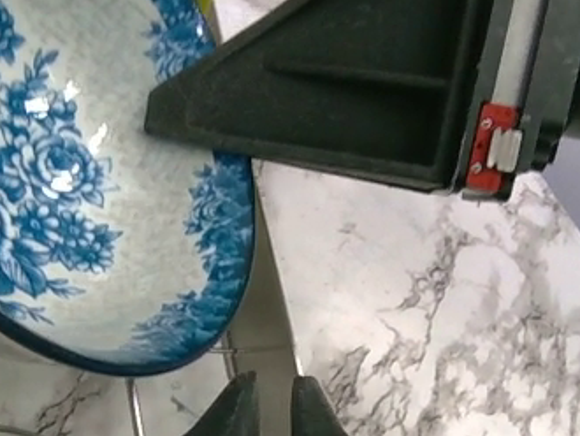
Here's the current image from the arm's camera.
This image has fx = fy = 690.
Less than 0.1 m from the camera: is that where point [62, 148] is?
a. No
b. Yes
a
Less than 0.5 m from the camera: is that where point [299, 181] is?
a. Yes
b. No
a
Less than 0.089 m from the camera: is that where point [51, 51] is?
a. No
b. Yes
a
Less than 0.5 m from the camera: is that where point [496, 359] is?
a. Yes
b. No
a
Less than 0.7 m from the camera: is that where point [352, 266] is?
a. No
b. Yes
b
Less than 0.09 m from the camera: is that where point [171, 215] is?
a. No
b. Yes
a
